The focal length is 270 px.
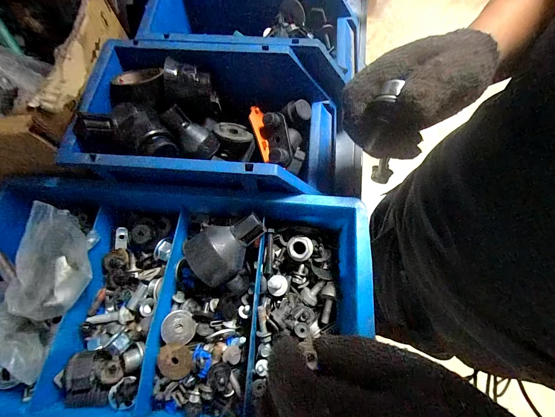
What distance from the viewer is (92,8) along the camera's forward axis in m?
0.261

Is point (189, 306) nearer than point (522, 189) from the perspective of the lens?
Yes

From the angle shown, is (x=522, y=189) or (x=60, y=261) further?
(x=522, y=189)

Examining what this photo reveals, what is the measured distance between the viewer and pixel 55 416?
20.9cm

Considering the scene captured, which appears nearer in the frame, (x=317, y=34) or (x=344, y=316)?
(x=344, y=316)

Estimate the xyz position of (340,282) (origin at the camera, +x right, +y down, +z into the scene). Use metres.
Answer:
(0.063, 0.074, 0.267)

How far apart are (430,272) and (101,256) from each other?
39.6 centimetres

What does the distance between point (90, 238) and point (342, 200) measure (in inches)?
9.50

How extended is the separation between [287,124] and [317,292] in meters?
0.190

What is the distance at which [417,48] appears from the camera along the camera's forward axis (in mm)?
214

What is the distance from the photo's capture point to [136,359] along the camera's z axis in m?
0.232

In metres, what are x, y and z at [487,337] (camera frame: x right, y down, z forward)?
(0.243, 0.150, 0.309)

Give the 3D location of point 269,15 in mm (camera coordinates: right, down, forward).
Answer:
(-10, -258, 357)

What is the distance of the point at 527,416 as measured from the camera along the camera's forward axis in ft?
1.263

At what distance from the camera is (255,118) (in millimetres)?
309

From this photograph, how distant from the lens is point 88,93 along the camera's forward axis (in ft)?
0.913

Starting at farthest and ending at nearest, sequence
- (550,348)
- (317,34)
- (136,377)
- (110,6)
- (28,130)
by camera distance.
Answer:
(317,34), (110,6), (550,348), (136,377), (28,130)

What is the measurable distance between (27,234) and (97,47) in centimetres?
19.8

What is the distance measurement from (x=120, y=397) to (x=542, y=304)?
42.4 cm

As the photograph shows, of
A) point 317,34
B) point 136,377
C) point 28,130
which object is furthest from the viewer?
point 317,34

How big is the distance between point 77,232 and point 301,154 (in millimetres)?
227

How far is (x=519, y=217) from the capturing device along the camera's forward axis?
31.1cm

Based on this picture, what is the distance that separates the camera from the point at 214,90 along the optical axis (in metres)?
0.295
